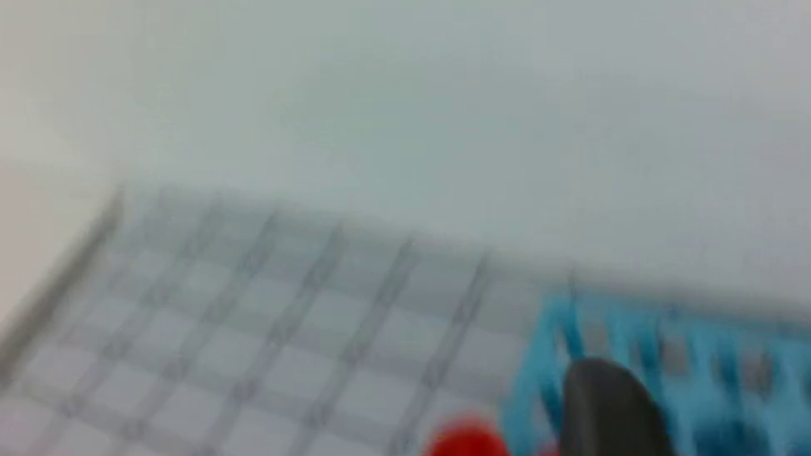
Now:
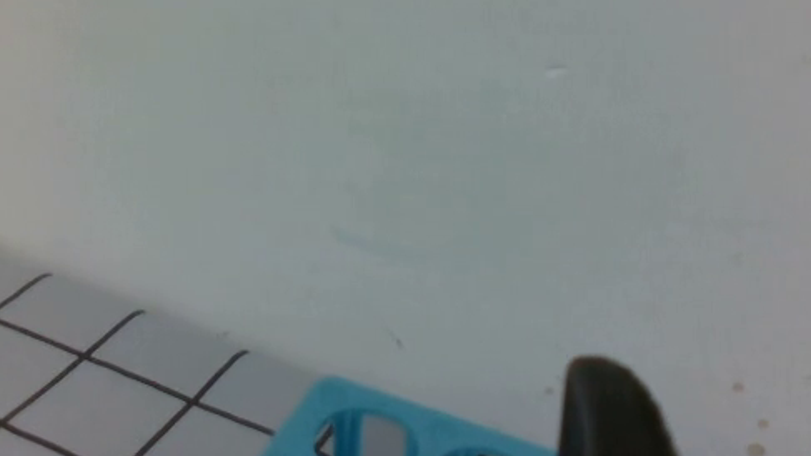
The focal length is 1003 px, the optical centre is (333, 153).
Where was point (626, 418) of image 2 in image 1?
on the gripper
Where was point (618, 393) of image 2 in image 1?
on the gripper
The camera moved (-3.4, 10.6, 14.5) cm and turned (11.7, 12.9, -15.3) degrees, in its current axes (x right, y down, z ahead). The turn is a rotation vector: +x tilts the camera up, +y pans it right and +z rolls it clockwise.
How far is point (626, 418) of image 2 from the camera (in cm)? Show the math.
In image 1: it moves with the camera, so can't triangulate
Depth by eye ≈ 9.6 cm
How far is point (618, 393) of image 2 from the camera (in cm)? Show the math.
In image 1: it moves with the camera, so can't triangulate
Depth by eye ≈ 10.2 cm
